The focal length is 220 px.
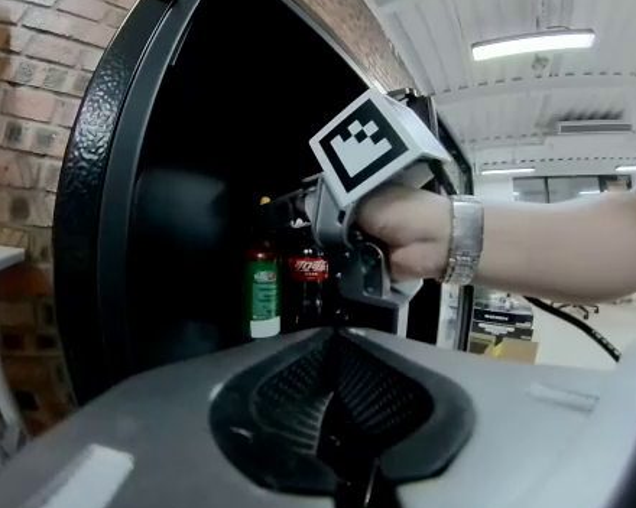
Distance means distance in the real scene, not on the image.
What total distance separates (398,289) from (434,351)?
108 mm

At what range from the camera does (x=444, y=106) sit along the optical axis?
2.361m

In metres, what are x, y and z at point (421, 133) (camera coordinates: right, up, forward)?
(0.074, 0.085, 0.131)

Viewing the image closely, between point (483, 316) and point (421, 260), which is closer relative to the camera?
point (421, 260)

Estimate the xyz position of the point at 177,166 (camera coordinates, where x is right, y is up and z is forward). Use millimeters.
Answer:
(-266, 156, 349)

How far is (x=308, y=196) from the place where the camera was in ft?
0.598

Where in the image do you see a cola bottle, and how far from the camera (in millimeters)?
(310, 276), 303 millimeters

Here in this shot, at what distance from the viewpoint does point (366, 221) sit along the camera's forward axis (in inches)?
6.17

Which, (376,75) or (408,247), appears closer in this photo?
(408,247)

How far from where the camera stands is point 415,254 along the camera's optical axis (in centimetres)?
15.3

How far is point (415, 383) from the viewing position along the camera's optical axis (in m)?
0.064

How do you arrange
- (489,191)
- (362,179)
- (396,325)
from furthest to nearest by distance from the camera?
(489,191), (396,325), (362,179)

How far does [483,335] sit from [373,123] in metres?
1.610

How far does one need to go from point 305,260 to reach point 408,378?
24.3 centimetres

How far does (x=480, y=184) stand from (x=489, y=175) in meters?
0.306

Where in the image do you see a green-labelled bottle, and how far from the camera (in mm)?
(263,290), 258 mm

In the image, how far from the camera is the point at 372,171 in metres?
0.133

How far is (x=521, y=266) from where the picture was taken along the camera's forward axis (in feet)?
0.389

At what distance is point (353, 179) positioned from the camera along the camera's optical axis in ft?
0.461
